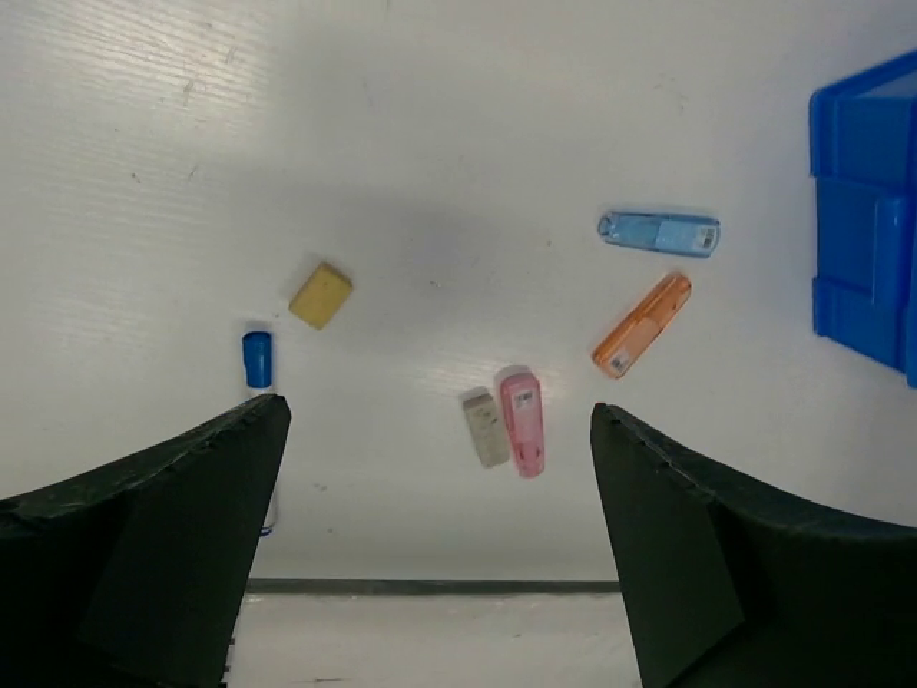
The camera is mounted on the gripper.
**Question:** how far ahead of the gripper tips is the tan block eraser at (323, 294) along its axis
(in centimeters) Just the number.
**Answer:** 14.3

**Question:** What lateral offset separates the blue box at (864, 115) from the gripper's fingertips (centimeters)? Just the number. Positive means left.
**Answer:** -24.5

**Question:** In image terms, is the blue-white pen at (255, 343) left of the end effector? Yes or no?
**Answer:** yes

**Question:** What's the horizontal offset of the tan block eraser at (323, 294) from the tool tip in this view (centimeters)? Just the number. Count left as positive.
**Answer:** +7.2

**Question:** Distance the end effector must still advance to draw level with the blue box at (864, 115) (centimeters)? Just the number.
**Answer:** 23.7

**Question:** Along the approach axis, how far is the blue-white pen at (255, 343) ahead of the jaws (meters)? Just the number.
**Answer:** 0.122

